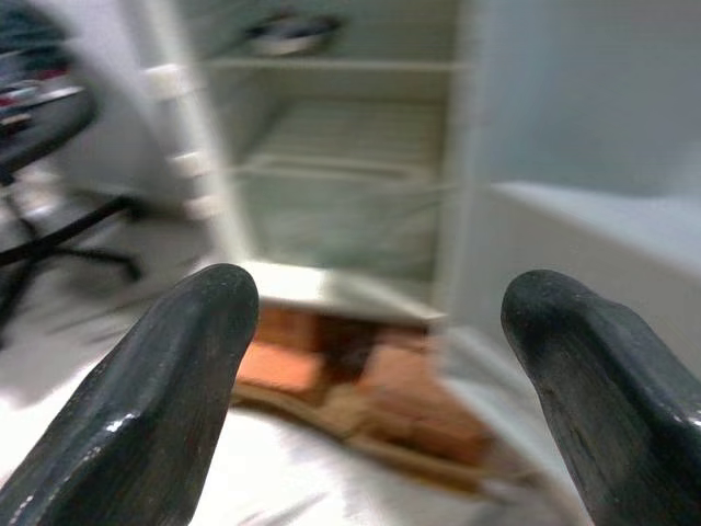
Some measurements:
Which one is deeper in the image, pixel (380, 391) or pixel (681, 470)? Comparing how far pixel (681, 470) and pixel (380, 391) are from the camera, the farther is pixel (380, 391).
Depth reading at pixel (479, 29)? The distance between the lens and pixel (479, 29) is 32.4 centimetres.
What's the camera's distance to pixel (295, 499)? The camera sees pixel (295, 499) at a depth of 77.1 centimetres.
